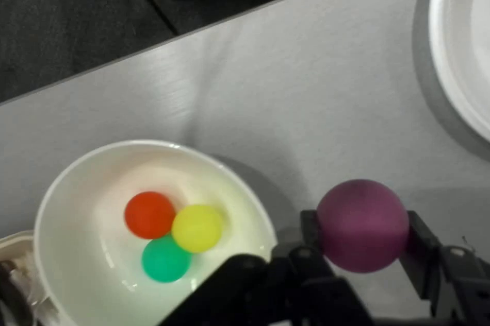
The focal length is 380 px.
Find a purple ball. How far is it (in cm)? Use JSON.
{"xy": [363, 225], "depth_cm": 14.7}
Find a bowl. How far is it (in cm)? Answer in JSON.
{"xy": [76, 242], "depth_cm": 30.4}
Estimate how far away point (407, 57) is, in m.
0.303
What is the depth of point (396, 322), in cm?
9.7
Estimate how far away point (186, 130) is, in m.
0.327
